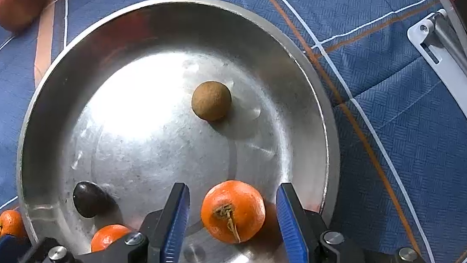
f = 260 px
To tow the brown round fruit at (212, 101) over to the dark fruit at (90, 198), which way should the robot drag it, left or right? Left.
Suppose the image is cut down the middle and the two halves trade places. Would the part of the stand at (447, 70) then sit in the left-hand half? Yes.
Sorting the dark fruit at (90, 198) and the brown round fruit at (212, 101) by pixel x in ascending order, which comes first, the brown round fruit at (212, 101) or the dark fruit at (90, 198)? The dark fruit.
